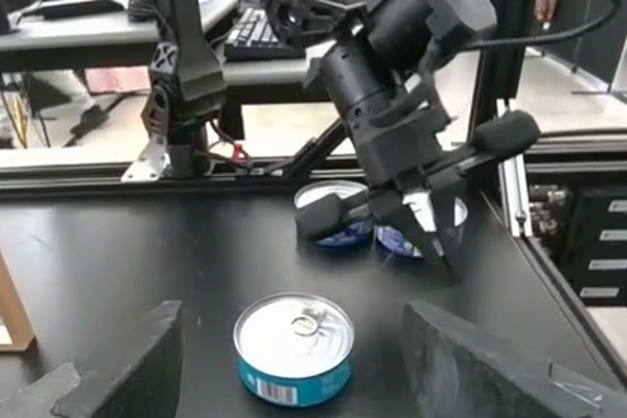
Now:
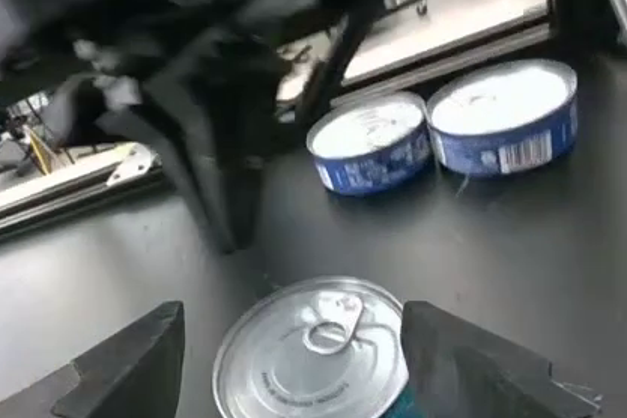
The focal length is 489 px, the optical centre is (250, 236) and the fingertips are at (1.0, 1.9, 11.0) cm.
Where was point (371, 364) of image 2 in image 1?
[327, 344]
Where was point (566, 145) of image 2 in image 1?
[453, 249]
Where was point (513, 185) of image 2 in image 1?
[417, 266]
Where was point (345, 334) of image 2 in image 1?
[313, 326]
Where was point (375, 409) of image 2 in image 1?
[327, 366]
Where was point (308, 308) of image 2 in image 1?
[292, 308]
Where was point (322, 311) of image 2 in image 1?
[303, 311]
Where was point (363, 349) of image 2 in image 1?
[323, 336]
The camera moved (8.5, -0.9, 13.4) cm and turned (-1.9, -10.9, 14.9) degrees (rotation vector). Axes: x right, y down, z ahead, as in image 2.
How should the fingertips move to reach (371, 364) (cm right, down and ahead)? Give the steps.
Same point in image 1: (327, 344)
Lens distortion: small
Corrected for the turn = (327, 344) rotated by (1.9, 10.9, -14.9) degrees = (450, 296)
Parallax in x = 450 - 371 = 79 px
Pixels from centre = 450 - 250 = 200 px
Depth = (focal length × move right - pixels from centre × move ahead) / parallax = (489 × 8.5 - 200 × 13.4) / 79 = (4156.5 - 2680) / 79 = 1476.5 / 79 = 18.7 cm
Right of the camera = (x - centre x) × depth / focal length = (371 - 250) × 18.7 / 489 = 4.6 cm
Down from the camera = (y - centre y) × depth / focal length = (364 - 236) × 18.7 / 489 = 4.9 cm
From the fingertips = (right, down, depth) - fingertips = (4.6, 4.9, 18.7) - (1.0, 1.9, 11.0) = (3.6, 3.0, 7.7) cm
Would the fingertips close on that exact spot? no
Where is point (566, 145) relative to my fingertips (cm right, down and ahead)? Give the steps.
Same point in image 1: (453, 249)
Lens distortion: small, but the point shifts too little to triangulate reliably
Depth by eye ≈ 28.2 cm
Right of the camera ≈ 18.4 cm
Down from the camera ≈ -5.3 cm
From the fingertips = (right, down, depth) - fingertips = (18.4, -5.3, 28.2) - (1.0, 1.9, 11.0) = (17.4, -7.2, 17.2) cm
Would the fingertips close on that exact spot? no
